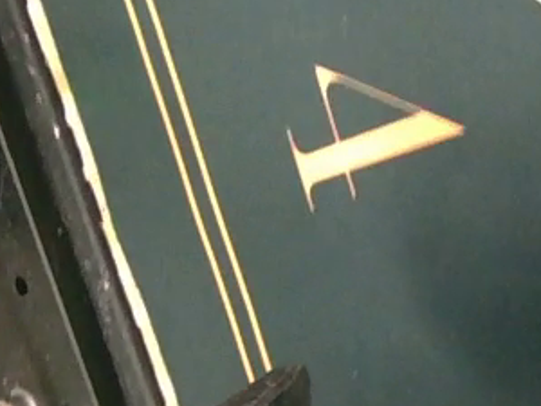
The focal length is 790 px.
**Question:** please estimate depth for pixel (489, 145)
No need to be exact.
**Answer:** About 15 centimetres.

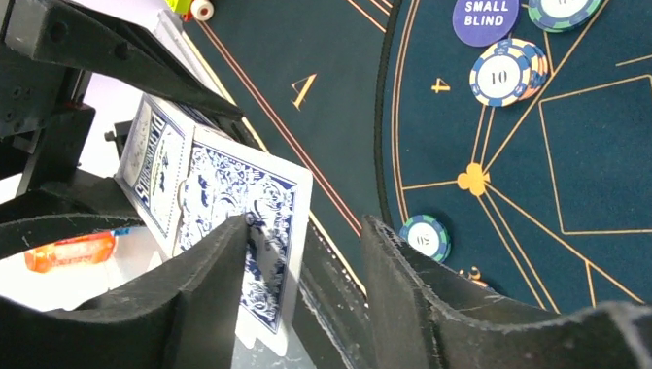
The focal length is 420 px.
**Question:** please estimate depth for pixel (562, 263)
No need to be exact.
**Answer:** About 28 centimetres.

